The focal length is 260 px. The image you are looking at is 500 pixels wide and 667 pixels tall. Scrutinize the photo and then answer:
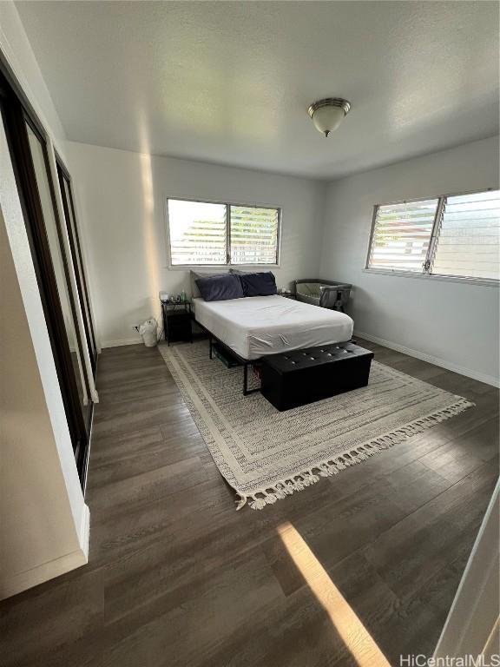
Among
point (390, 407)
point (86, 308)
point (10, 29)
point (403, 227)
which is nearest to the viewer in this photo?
point (10, 29)

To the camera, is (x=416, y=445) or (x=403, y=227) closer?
(x=416, y=445)

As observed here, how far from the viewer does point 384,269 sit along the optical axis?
3.95 m

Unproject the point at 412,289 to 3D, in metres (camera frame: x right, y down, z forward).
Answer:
(2.24, -0.60, 3.59)

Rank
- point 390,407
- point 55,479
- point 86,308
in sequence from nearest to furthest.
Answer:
point 55,479
point 390,407
point 86,308

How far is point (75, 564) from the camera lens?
46.9 inches

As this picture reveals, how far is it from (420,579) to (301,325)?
1.92 m

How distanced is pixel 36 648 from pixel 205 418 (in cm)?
142

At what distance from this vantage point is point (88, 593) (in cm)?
111

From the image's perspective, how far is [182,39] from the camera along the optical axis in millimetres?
1524

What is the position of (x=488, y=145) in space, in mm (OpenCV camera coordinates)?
(2469, -1947, 2709)

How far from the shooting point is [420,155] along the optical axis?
326cm

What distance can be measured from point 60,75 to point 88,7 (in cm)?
75

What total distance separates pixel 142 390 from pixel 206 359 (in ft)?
3.06

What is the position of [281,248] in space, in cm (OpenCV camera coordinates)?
(57, -152, 470)

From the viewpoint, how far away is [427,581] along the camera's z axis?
1.19 m

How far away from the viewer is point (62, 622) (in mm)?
1022

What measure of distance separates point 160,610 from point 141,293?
3.51 m

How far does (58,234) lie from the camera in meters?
1.98

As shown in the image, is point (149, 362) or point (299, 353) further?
point (149, 362)

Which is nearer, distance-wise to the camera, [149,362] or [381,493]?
[381,493]

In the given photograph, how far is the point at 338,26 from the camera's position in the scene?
1.41 meters

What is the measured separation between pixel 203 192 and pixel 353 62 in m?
2.58
